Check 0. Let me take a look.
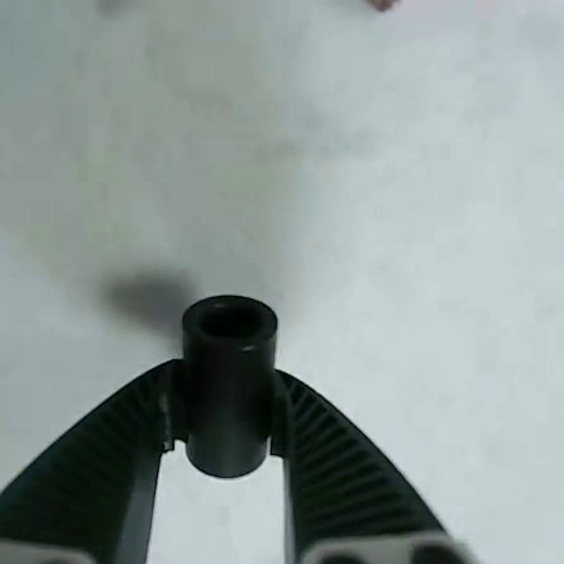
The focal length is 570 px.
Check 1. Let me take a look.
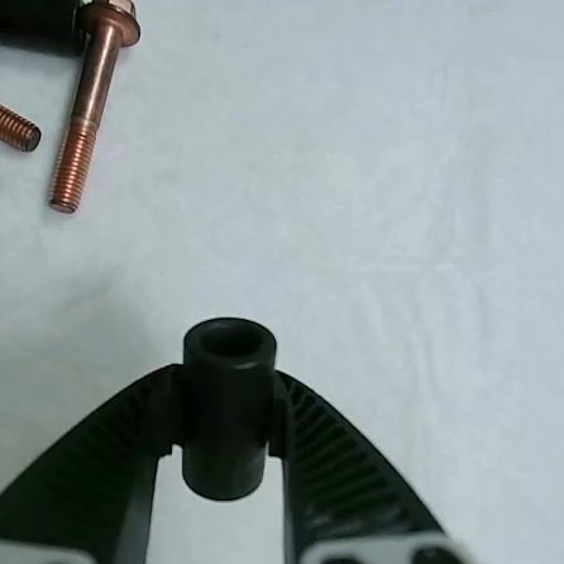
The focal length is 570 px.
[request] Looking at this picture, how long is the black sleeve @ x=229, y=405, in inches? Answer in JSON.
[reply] {"answer_in": 1.7}
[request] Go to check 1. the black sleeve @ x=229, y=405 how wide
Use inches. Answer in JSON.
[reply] {"answer_in": 0.8}
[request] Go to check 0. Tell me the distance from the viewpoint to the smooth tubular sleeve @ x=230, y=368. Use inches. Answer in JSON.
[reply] {"answer_in": 4.5}
